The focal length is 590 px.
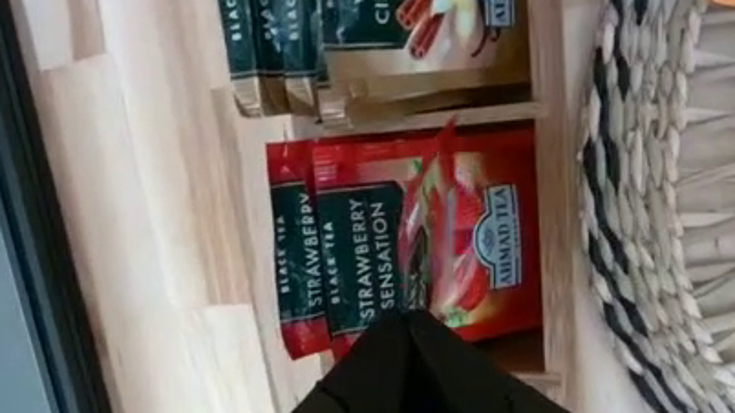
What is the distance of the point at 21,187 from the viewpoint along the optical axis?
10.41 inches

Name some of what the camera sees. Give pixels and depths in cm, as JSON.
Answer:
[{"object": "red sachet marked strawberry", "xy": [432, 232], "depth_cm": 17.0}]

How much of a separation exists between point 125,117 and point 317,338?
0.148m

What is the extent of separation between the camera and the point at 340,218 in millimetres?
166

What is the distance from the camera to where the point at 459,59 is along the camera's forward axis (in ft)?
0.539

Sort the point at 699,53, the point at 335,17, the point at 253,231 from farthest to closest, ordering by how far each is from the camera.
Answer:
the point at 253,231
the point at 699,53
the point at 335,17

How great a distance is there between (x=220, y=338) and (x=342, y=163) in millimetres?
133

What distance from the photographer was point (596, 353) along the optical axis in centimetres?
20.9

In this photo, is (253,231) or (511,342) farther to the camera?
(253,231)

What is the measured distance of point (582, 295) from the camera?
0.207 m

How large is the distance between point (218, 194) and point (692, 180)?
174mm

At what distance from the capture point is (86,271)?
0.916 ft

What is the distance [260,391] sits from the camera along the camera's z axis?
10.20 inches

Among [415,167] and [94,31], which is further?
[94,31]

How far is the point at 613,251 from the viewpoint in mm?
200

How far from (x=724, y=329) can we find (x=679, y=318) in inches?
0.53

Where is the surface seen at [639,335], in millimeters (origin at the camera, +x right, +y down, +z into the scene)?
(93, 44, 202)

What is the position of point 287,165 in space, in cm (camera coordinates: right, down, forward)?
(-2.2, -1.1, 16.6)
